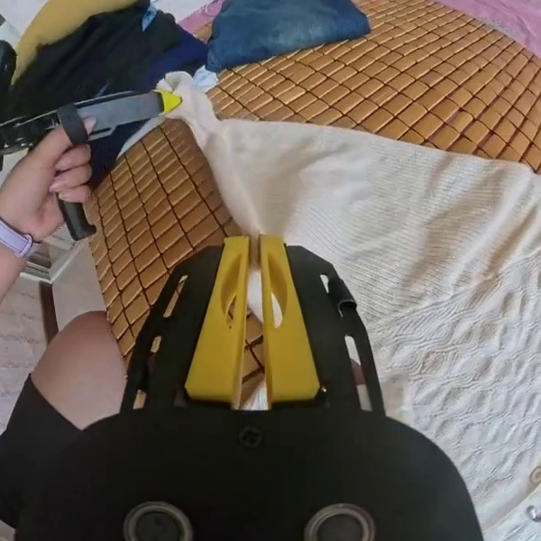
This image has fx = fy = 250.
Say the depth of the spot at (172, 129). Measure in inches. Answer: 12.6 inches from the camera.
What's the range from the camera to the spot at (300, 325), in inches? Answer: Roughly 3.1 inches.
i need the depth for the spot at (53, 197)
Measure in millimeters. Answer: Close to 186 millimeters.
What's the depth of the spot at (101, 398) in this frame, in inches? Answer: Estimated at 9.2 inches.
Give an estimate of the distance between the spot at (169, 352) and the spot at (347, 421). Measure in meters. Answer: Somewhere around 0.051 meters.
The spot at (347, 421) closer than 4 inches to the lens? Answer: yep
